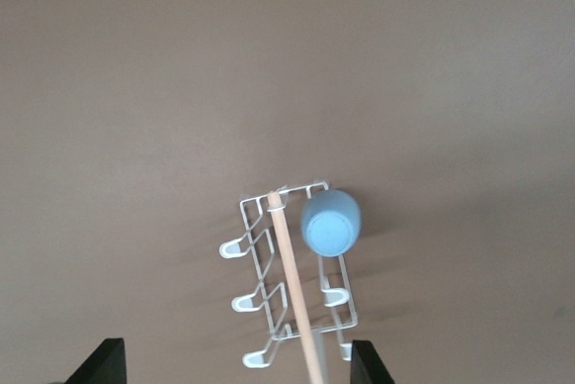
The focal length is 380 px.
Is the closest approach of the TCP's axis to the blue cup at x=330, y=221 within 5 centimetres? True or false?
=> False
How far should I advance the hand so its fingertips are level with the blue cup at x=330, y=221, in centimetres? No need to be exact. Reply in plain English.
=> The along-axis distance from the fingertips to the blue cup at x=330, y=221 works out to 26 centimetres.
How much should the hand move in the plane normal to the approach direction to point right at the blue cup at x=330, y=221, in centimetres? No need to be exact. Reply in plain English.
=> To line the gripper up with the blue cup at x=330, y=221 in its own frame, it should move 9 centimetres right and 4 centimetres up.
